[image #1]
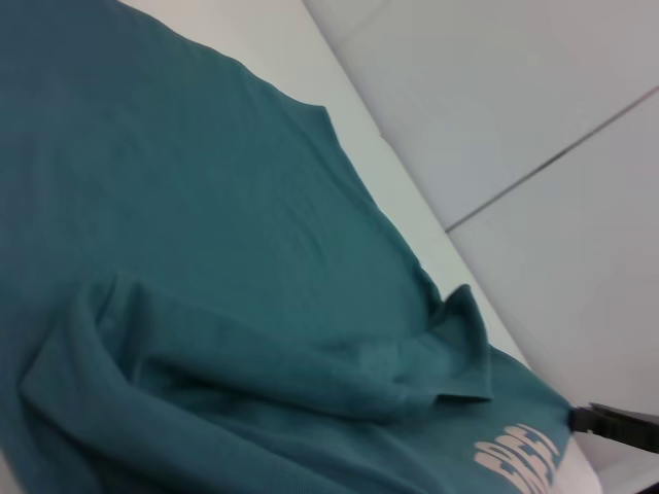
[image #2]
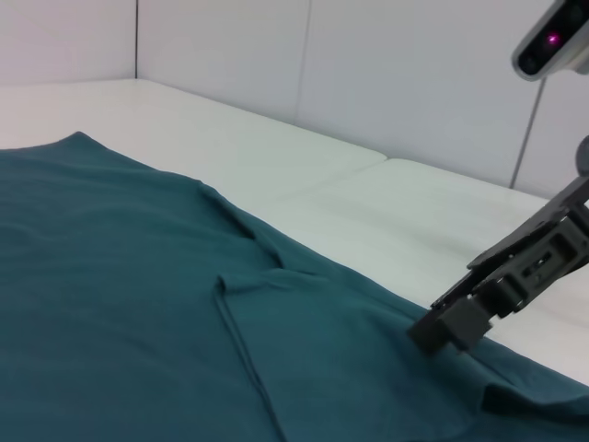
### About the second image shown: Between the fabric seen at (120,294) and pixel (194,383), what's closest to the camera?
Pixel (194,383)

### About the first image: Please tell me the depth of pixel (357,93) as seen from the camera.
Around 106.5 cm

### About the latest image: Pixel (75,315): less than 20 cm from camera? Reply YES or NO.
NO

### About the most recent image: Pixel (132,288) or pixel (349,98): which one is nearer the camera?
Pixel (132,288)

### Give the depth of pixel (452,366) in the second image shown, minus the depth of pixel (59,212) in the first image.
8.9 cm

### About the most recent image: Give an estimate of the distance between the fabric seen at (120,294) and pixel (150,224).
Around 12.9 cm

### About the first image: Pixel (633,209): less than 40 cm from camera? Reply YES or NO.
NO

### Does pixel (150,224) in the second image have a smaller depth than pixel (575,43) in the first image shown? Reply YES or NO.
YES

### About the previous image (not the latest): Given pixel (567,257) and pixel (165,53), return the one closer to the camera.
Pixel (165,53)

